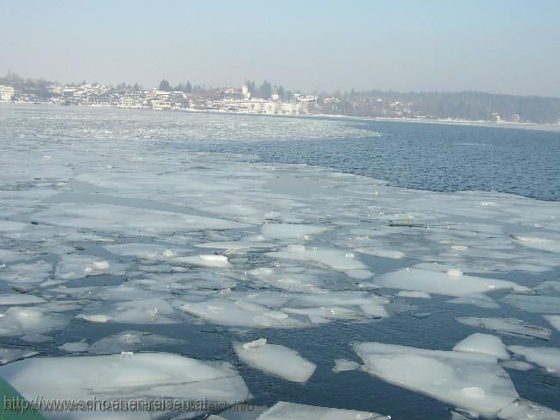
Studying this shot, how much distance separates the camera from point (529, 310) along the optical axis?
6.61m

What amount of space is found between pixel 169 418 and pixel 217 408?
357mm

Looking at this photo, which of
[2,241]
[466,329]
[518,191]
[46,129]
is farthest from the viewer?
[46,129]

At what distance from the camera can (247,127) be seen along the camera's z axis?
58685 millimetres

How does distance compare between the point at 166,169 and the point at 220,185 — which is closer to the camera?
the point at 220,185

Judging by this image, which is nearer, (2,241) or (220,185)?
(2,241)

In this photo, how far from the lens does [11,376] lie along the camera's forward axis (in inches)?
174

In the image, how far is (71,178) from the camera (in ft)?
50.8

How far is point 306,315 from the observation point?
616 cm

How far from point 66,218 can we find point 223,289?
4.77m

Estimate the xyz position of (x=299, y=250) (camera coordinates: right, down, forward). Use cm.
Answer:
(29, 60, 873)

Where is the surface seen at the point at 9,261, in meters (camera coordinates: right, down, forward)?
(-3.45, 0.66, 7.52)

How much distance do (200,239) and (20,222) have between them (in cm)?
311

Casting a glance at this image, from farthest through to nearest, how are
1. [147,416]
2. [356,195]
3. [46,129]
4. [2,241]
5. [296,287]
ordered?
[46,129] → [356,195] → [2,241] → [296,287] → [147,416]

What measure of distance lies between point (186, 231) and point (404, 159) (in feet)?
68.3

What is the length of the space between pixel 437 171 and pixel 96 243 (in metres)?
17.4

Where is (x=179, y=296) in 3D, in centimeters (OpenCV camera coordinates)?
(-113, 96, 658)

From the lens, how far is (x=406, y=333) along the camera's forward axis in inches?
227

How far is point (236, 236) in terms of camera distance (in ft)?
31.5

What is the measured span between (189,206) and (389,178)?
9.87 metres

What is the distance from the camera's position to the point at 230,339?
5465 mm

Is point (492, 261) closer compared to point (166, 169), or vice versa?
point (492, 261)

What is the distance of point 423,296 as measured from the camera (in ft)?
22.8
